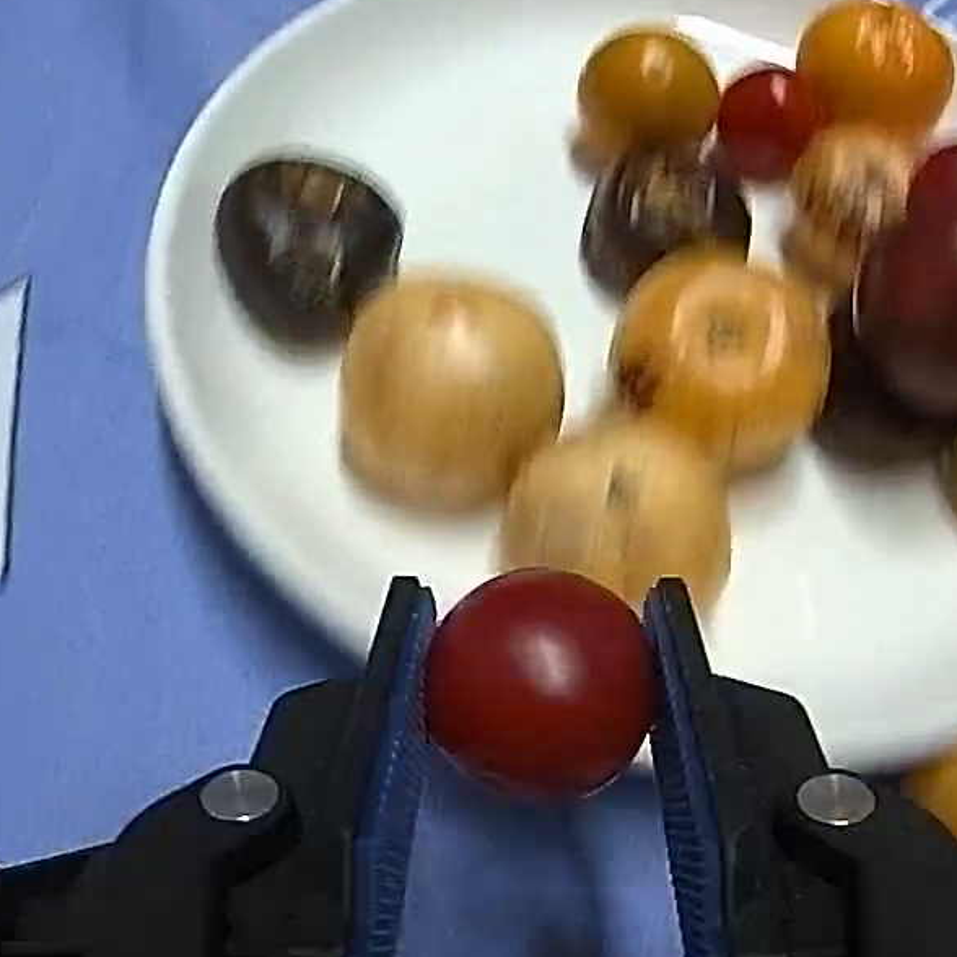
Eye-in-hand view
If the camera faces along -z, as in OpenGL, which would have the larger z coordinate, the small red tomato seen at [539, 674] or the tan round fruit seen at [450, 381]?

the small red tomato

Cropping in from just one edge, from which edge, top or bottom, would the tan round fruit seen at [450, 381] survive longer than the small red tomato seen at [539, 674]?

bottom

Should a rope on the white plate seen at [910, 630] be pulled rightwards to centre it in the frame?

no

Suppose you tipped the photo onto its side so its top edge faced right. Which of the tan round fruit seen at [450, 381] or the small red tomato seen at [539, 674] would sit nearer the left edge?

the small red tomato

